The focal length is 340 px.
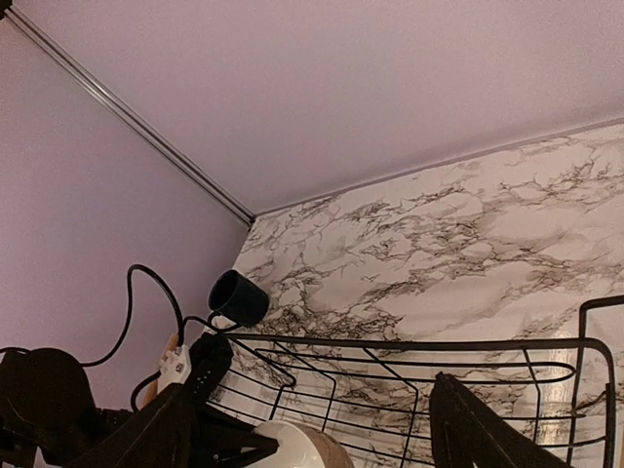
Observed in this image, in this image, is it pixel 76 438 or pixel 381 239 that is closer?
pixel 76 438

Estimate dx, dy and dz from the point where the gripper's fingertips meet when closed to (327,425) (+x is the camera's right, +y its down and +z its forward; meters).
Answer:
(0.029, 0.205, 0.302)

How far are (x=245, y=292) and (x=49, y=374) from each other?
0.45 meters

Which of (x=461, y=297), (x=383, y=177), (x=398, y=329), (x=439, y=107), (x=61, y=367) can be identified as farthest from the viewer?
(x=383, y=177)

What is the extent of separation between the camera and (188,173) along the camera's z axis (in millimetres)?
870

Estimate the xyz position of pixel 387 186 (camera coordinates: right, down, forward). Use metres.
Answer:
(0.156, -0.085, 0.616)

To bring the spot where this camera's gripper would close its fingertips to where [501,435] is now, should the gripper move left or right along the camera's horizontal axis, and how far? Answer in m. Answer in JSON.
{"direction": "right", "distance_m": 0.043}

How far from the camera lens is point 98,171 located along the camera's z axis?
70.4 centimetres

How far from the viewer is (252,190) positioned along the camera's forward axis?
86.6 centimetres

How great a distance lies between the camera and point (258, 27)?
470mm

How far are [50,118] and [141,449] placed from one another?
86.5cm

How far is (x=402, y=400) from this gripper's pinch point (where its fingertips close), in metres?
0.32

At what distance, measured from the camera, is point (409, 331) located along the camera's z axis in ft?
1.34

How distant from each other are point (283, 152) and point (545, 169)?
0.51 metres

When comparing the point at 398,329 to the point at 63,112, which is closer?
the point at 398,329

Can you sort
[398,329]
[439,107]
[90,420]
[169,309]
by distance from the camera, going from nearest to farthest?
[90,420], [398,329], [439,107], [169,309]

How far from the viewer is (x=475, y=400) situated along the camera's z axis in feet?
0.24

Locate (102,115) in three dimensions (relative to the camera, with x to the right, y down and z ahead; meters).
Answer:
(-0.517, -0.298, 0.721)

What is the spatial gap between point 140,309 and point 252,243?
32.6cm

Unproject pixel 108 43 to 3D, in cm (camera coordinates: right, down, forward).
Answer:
(-43.5, -41.8, 57.8)

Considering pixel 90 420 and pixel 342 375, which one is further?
pixel 342 375

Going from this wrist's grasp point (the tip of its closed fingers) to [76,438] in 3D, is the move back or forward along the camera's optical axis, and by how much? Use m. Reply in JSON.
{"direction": "forward", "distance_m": 0.079}

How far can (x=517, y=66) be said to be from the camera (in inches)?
14.40

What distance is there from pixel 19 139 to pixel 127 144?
0.28 meters

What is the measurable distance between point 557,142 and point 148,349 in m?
0.93

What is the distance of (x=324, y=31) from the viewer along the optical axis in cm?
44.3

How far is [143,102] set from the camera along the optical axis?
716mm
